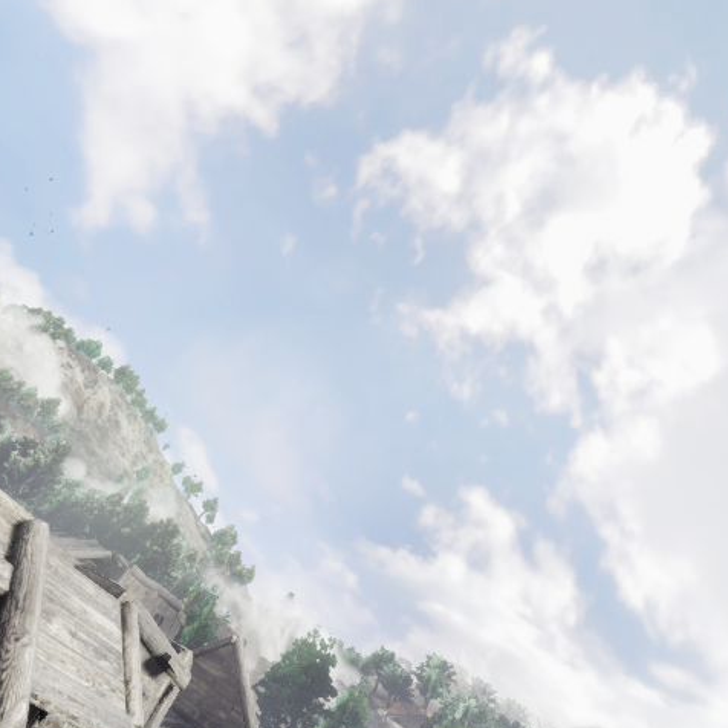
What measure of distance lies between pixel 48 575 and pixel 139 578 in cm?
2213

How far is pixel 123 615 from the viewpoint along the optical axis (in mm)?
9023

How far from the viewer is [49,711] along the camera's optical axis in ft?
20.2

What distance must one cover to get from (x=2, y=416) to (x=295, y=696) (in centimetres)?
5980

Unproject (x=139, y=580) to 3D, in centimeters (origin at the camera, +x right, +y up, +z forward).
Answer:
(-1250, -1199, 2701)

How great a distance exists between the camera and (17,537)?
25.3 ft

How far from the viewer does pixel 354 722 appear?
32.8m

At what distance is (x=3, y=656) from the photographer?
18.8 feet

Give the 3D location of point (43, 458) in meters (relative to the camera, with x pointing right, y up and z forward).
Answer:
(-40.85, -11.95, 61.27)

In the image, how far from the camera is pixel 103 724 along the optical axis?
674 centimetres

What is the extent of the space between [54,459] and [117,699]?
6608cm

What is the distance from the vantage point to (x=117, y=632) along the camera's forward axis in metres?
8.53

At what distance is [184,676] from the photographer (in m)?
10.4

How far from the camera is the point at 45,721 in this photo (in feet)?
20.0

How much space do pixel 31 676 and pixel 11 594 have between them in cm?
135

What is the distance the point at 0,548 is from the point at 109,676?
2.59 meters

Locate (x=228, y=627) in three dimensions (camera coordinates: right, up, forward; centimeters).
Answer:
(-1336, -2572, 4785)
